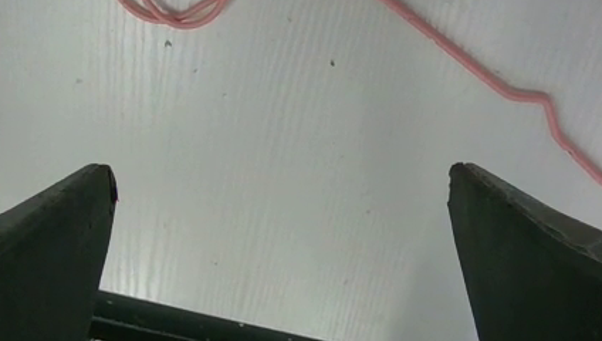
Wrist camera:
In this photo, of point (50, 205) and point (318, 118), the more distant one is point (318, 118).
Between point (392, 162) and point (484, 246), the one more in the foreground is point (484, 246).
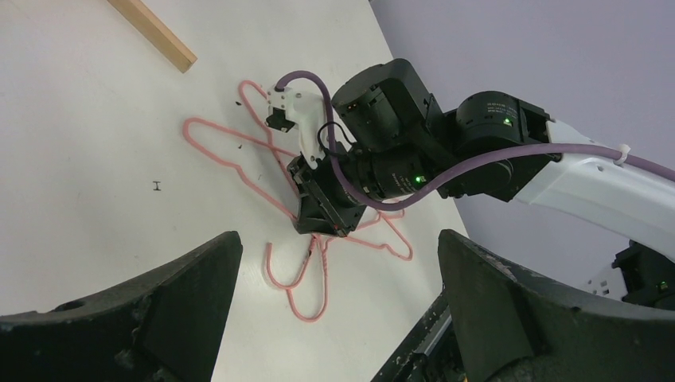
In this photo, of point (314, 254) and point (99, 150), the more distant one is point (314, 254).
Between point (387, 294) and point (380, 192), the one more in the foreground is point (380, 192).
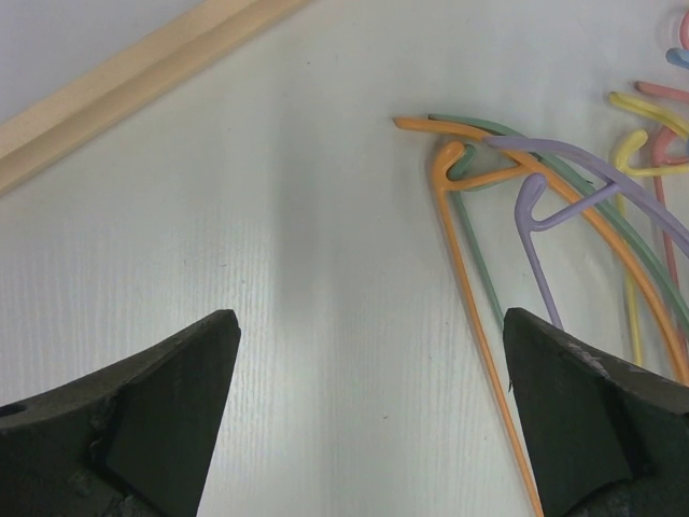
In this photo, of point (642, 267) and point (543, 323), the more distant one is point (642, 267).
